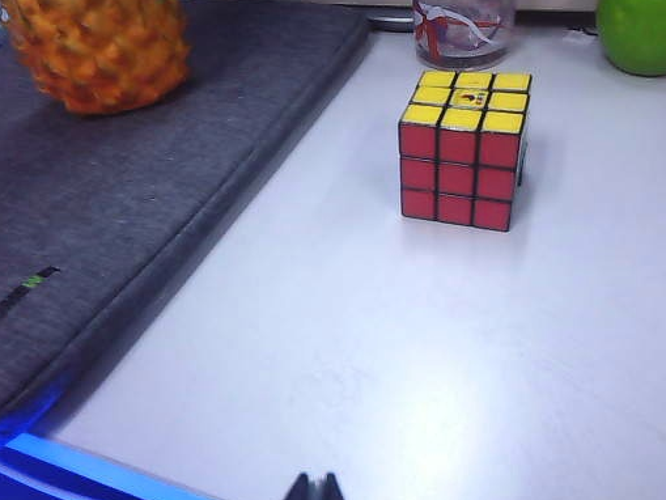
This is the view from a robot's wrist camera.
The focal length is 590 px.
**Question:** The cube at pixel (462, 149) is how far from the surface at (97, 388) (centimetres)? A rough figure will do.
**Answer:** 19 cm

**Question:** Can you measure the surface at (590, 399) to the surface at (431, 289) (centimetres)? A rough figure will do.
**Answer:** 8 cm

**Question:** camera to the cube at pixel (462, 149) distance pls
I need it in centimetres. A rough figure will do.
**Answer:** 28 cm

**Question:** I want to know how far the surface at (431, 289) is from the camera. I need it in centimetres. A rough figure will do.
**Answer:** 28 cm

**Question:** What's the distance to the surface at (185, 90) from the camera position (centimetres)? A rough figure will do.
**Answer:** 41 cm

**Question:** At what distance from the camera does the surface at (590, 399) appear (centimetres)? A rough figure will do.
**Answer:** 22 cm

